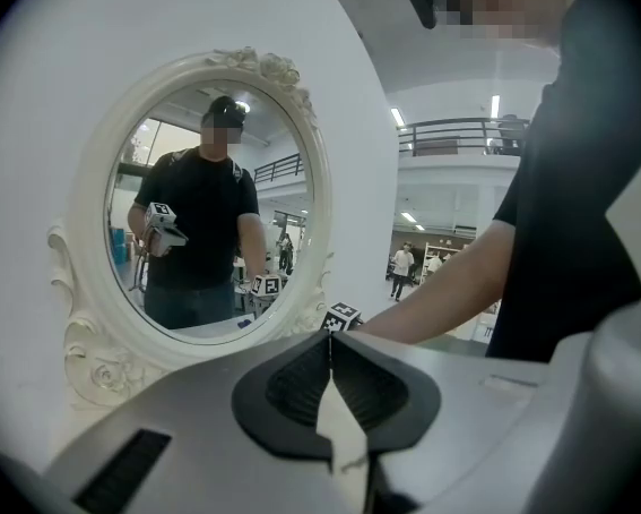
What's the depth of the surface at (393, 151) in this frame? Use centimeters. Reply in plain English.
Maybe 97.6 centimetres.

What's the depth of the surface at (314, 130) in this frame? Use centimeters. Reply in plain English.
Maybe 38.2 centimetres.

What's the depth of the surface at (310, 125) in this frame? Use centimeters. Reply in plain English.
Maybe 36.8 centimetres.

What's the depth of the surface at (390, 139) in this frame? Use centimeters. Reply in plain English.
Maybe 90.5 centimetres.

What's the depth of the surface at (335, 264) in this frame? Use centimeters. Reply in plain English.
Maybe 57.5 centimetres.

